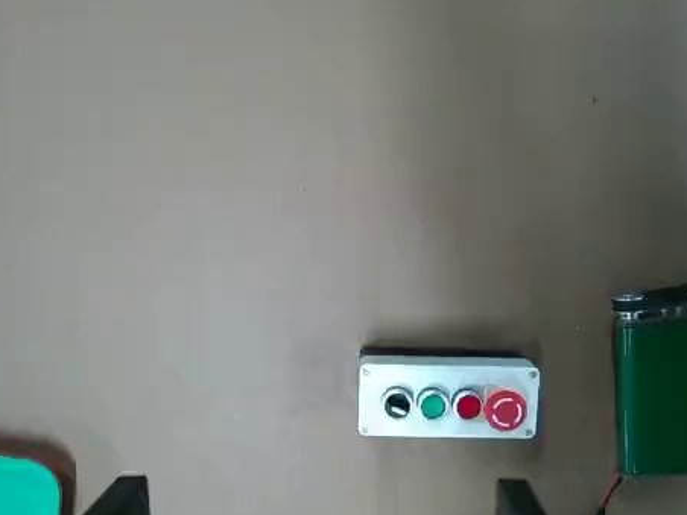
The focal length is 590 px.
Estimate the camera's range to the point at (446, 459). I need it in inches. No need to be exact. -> Measured from the camera, the point at (446, 459) is 24 inches away.
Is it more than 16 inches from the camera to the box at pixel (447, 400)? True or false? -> true
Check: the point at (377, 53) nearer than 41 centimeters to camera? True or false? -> false
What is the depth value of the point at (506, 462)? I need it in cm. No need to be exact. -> The camera is separated from the point at (506, 462) by 62 centimeters.
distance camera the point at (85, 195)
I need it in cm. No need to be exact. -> Looking through the camera, the point at (85, 195) is about 60 centimeters away.
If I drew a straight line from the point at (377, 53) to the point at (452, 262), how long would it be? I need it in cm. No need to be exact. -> The point at (452, 262) lies at a distance from the point at (377, 53) of about 22 centimeters.
